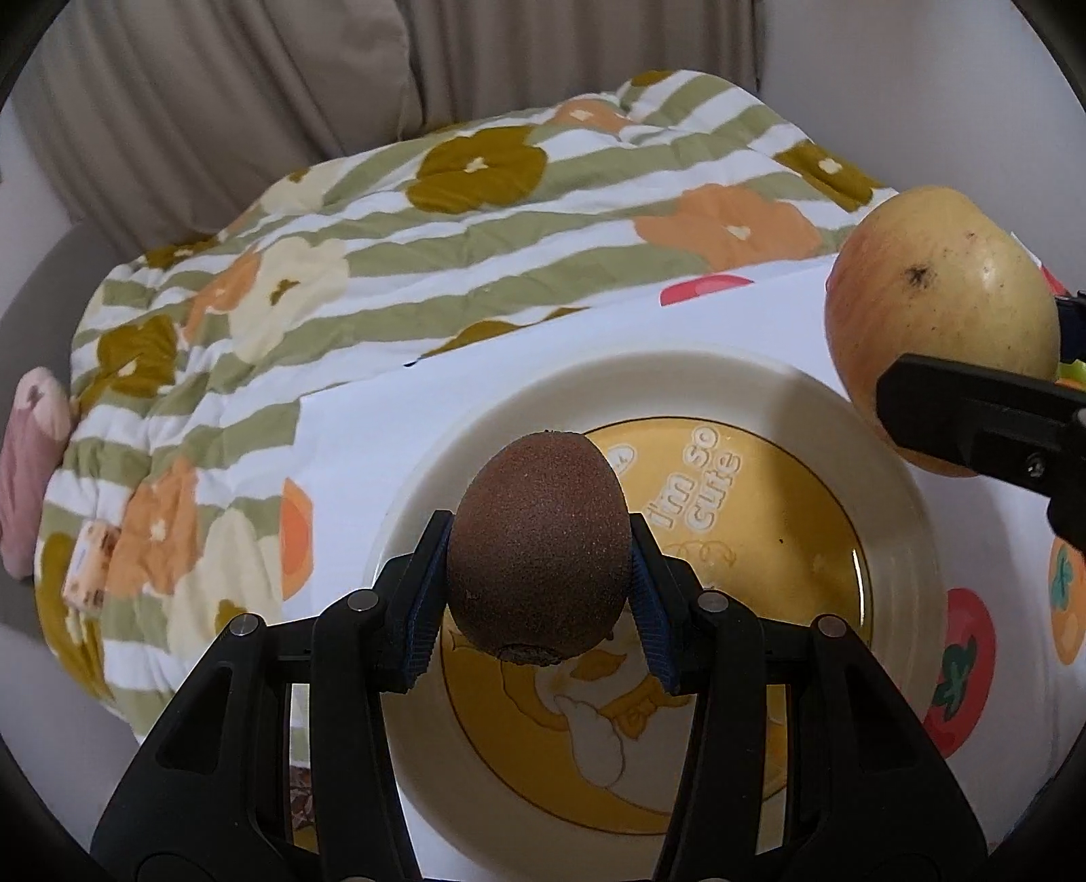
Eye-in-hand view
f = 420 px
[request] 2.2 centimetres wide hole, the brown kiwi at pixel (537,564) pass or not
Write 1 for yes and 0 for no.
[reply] 0
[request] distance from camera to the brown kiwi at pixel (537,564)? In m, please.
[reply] 0.084 metres
